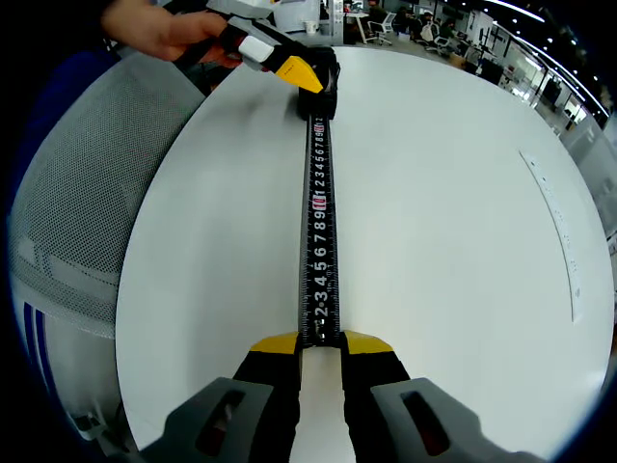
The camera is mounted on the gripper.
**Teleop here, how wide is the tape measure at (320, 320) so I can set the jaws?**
2.2 cm or so.

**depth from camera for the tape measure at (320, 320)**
The depth is 11.0 cm.

